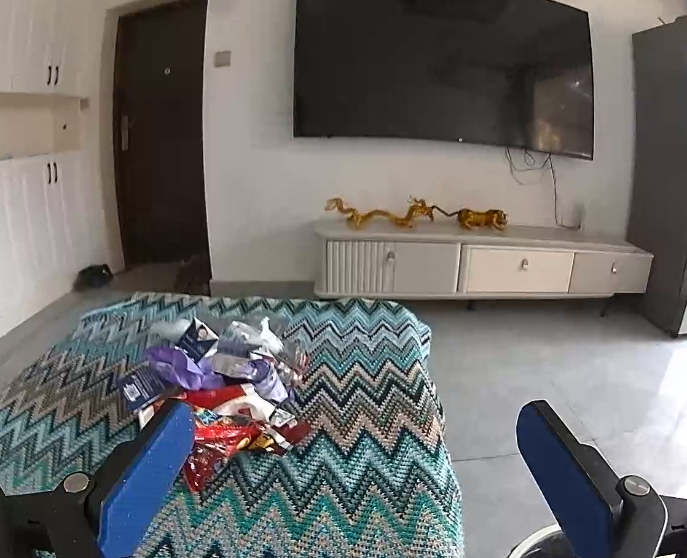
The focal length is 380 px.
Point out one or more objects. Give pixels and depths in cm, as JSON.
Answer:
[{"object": "large TV", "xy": [441, 66], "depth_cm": 157.4}, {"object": "white TV cabinet", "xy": [484, 263], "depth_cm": 161.7}, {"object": "zigzag knit cloth", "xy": [324, 539], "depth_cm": 22.9}, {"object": "dark door", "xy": [158, 134], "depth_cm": 232.7}]

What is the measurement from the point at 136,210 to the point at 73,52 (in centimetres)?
132.8

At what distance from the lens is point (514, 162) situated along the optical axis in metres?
1.75

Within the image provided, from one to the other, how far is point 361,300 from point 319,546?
1.565 feet

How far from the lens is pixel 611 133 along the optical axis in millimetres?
1669

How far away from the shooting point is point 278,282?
1977 millimetres

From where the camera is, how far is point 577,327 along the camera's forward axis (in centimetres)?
160.6

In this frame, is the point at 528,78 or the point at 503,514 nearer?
the point at 503,514

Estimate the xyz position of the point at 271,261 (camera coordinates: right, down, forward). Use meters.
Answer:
(-0.370, -0.091, 1.939)

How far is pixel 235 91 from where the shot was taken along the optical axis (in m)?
1.69

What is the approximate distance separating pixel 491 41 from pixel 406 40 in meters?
0.44

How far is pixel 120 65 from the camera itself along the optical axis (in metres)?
2.16

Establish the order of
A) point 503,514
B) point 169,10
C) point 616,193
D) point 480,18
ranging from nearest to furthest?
point 503,514
point 480,18
point 616,193
point 169,10

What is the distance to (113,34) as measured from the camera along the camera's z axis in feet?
6.61

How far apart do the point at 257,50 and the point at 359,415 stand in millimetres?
1846

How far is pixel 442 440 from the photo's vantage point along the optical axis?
350 mm

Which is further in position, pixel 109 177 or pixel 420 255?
pixel 109 177

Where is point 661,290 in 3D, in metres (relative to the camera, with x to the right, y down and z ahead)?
(1.730, 0.042, 1.529)
